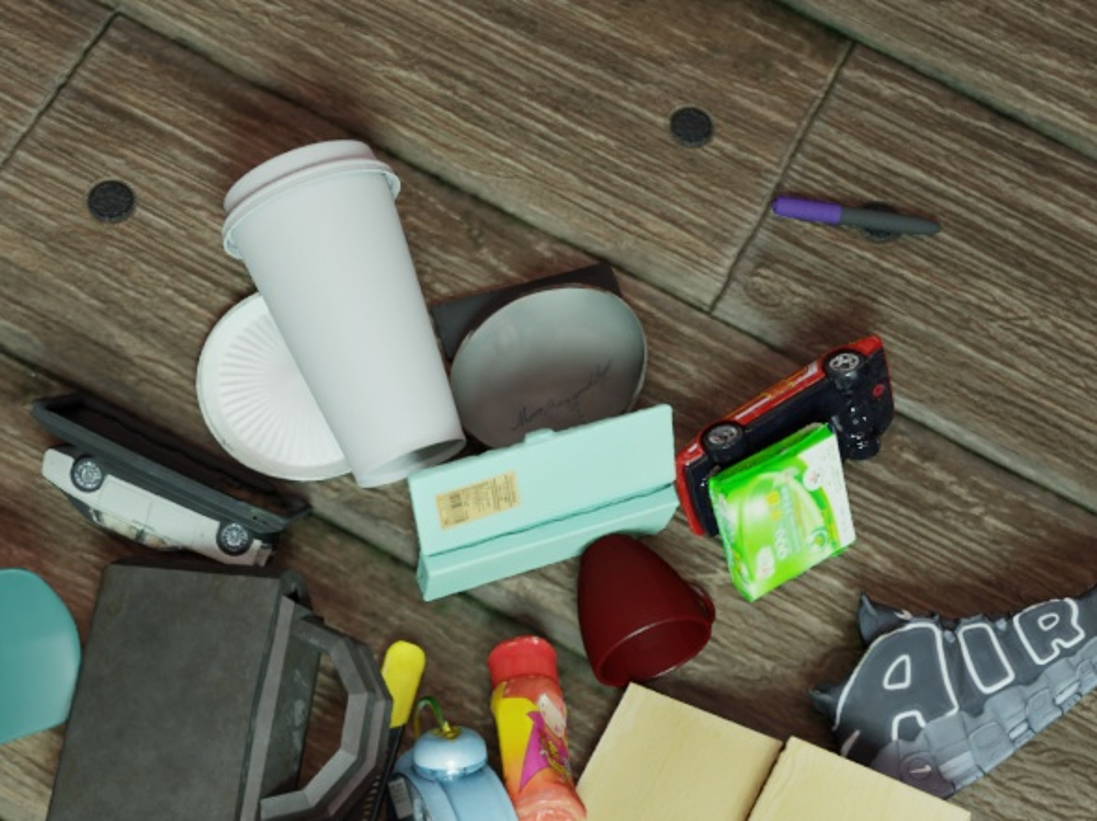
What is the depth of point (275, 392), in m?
1.240
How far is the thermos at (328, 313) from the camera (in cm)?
119.8
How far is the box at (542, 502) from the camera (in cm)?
117.1
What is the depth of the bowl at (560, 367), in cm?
122.9
